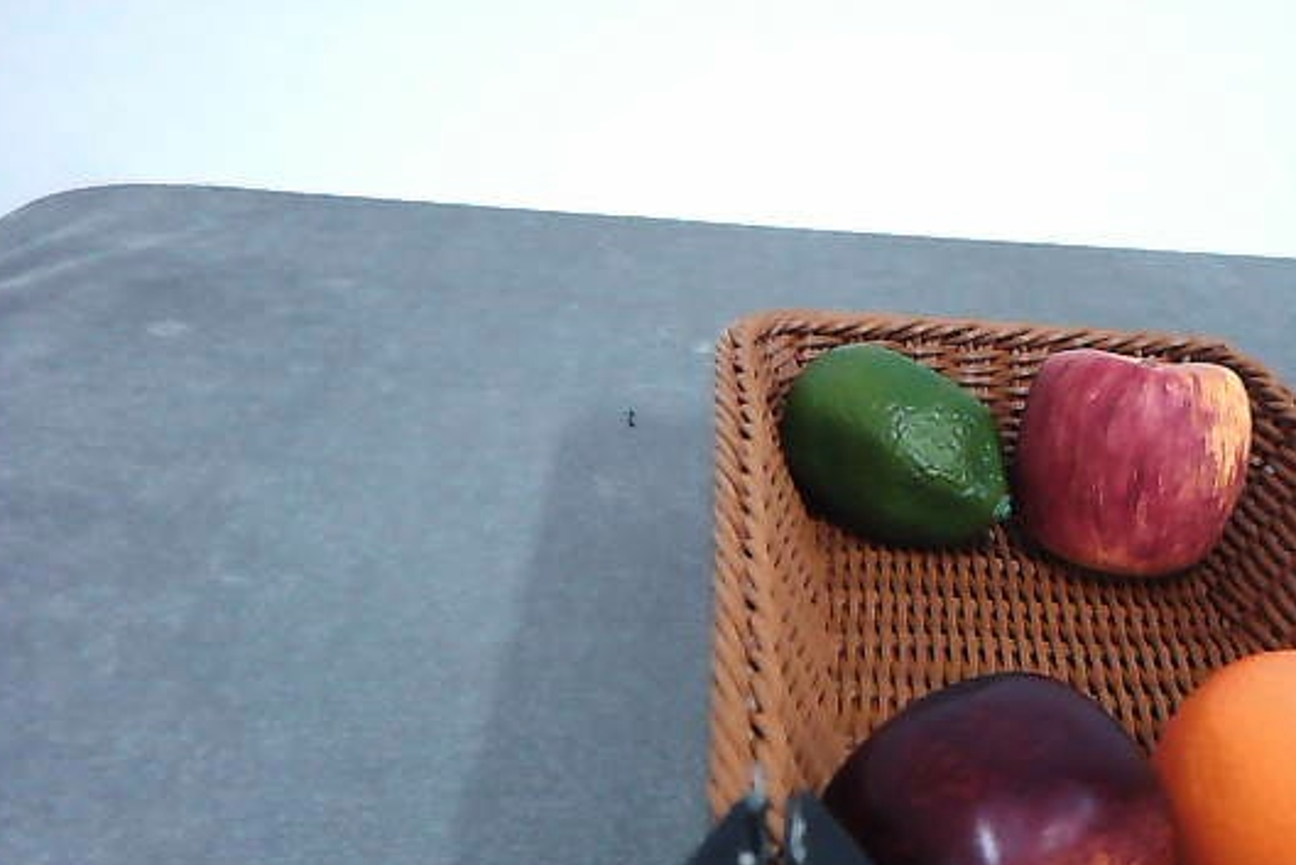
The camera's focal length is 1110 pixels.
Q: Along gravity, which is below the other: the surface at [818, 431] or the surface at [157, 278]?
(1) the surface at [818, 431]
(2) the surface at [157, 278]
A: 2
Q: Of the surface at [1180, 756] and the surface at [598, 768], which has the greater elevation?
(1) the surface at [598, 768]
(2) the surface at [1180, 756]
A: 2
